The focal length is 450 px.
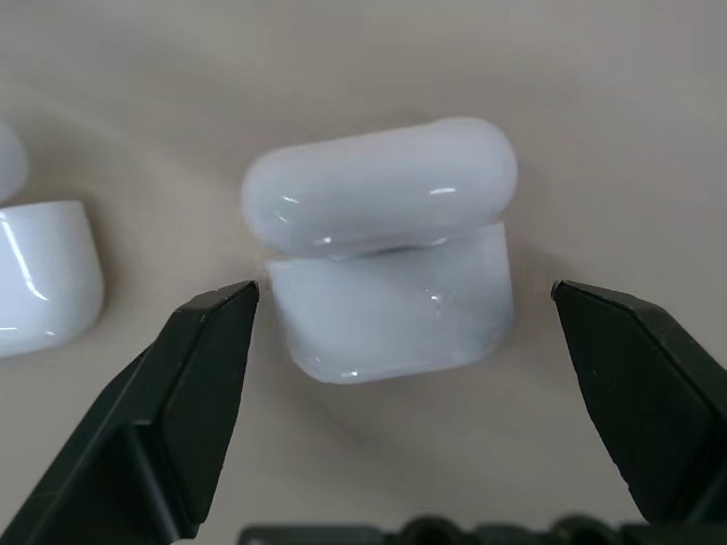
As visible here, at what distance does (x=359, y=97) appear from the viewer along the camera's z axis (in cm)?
9.4

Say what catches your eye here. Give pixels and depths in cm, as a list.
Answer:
- case (386, 256): 8.9 cm

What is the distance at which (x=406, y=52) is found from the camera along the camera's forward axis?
94 mm

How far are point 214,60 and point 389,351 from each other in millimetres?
74

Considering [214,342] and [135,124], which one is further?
[135,124]

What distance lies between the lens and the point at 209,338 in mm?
73

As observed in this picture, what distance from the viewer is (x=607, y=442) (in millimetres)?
78

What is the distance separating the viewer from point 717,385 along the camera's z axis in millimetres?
61

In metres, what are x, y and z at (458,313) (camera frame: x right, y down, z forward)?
(0.019, 0.008, 0.090)

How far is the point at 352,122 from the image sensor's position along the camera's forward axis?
3.70 inches

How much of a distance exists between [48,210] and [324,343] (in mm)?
65

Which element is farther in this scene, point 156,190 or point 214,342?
point 156,190

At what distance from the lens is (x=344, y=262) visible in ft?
0.291

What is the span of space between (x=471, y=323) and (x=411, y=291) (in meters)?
0.014

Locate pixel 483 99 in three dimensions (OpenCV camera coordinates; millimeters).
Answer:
(25, -37, 94)

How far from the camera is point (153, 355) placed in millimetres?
67

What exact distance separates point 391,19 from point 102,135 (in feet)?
0.225
